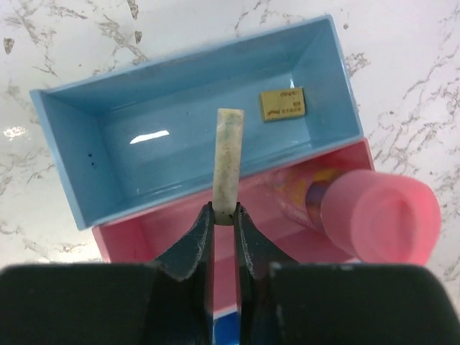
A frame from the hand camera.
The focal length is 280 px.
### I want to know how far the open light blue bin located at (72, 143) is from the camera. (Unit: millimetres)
About 157 mm

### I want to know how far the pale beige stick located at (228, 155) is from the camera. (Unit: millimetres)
About 130 mm

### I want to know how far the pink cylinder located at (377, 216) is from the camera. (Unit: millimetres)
About 113 mm

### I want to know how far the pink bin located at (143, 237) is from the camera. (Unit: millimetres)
About 222 mm

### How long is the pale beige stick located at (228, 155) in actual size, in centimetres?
About 5 cm

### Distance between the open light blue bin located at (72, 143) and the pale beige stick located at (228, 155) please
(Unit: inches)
About 4 in

